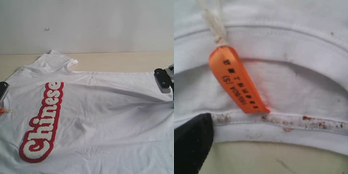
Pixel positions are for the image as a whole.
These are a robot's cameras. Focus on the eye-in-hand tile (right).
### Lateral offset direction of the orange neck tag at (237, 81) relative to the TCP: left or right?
Looks like left.

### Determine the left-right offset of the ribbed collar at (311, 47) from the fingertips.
Roughly 1.3 cm to the right for the ribbed collar at (311, 47).

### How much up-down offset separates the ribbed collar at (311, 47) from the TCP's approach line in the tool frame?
Estimate: 5.6 cm up.

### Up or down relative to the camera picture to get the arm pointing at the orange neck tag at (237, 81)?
Head up to aim at the orange neck tag at (237, 81).

